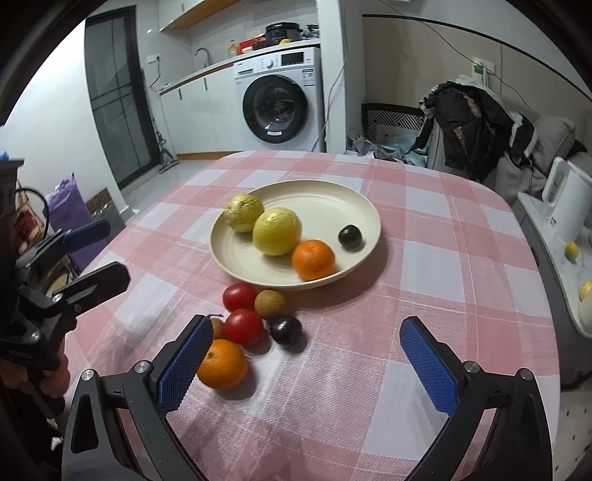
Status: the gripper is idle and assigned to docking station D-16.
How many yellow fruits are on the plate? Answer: There are two yellow fruits on the plate.
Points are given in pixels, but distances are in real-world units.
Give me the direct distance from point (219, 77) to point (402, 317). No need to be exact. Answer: 1.93 meters
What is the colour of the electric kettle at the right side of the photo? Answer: White
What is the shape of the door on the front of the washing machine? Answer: Round
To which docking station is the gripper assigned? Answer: The gripper is assigned to docking station D-16.
